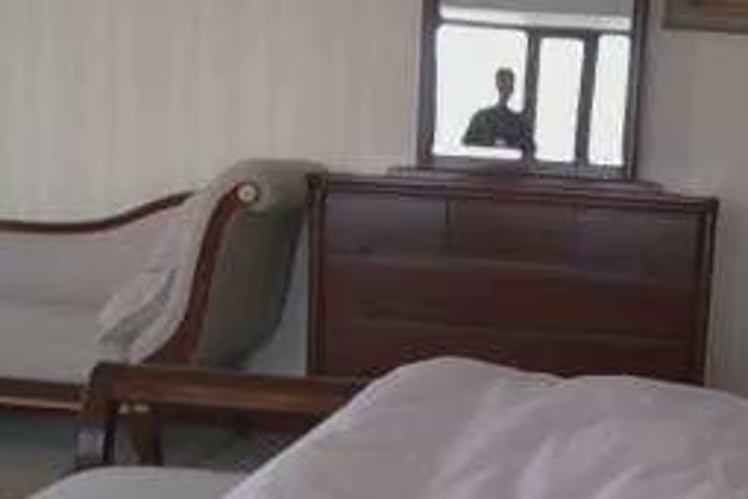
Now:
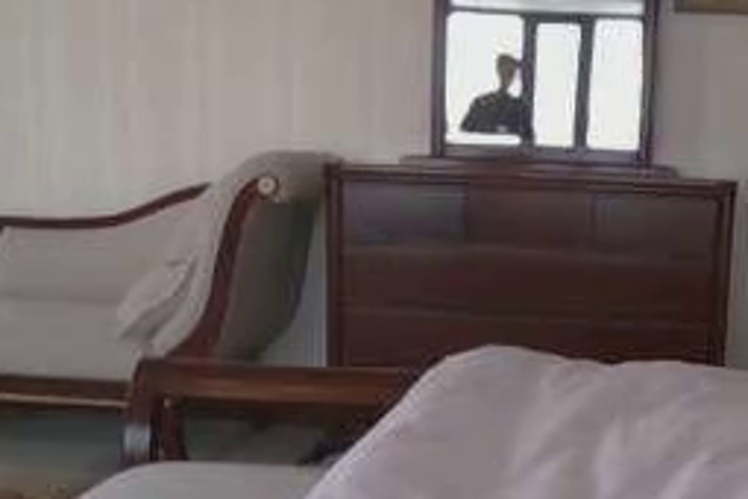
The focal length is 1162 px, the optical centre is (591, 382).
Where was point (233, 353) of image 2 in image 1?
[212, 360]
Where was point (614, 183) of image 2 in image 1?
[594, 198]
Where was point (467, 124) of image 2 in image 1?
[467, 138]
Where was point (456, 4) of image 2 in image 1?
[445, 17]
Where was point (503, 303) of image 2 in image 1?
[483, 315]
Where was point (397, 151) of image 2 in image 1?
[385, 162]
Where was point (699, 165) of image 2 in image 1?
[683, 182]
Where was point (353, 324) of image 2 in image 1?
[333, 333]
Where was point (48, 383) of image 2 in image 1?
[26, 385]
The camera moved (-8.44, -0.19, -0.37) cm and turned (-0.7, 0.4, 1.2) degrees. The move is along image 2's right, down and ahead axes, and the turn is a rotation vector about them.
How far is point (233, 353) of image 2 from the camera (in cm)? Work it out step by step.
Same point in image 1: (212, 360)
Lens distortion: small
Without the rotation = (212, 360) rotated by (0.7, -0.4, -1.2) degrees = (202, 354)
Shift in x = 202 - 233 = -31 px
Pixels from centre = 202 - 591 = -389 px
Depth = (focal length * move right - pixels from centre * move ahead) / shift = (1162 * (-8.44) - (-389) * (-0.37)) / (-31) = (-9807.28 - 143.93) / (-31) = -9951.21 / (-31) = 321.0 cm
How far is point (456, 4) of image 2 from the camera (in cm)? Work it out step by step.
Same point in image 1: (445, 17)
Lens distortion: small
Without the rotation = (445, 17) rotated by (0.7, -0.4, -1.2) degrees = (428, 4)
Shift in x = 428 - 456 = -28 px
Pixels from centre = 428 - 591 = -163 px
Depth = (focal length * move right - pixels from centre * move ahead) / shift = (1162 * (-8.44) - (-163) * (-0.37)) / (-28) = (-9807.28 - 60.31) / (-28) = -9867.59 / (-28) = 352.4 cm
